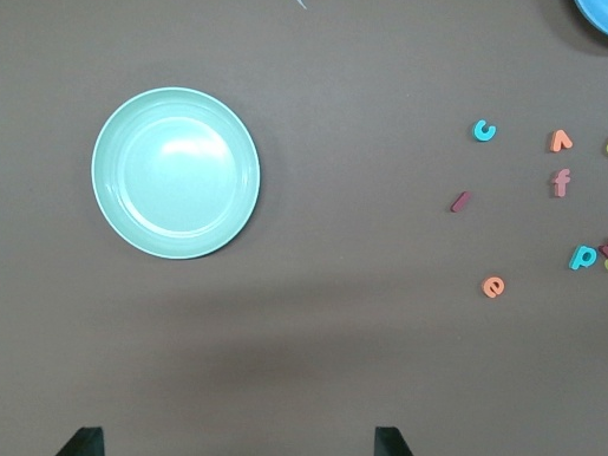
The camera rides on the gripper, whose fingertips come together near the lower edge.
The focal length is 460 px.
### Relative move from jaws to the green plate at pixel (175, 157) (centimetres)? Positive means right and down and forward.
[-10.4, -15.5, +40.1]

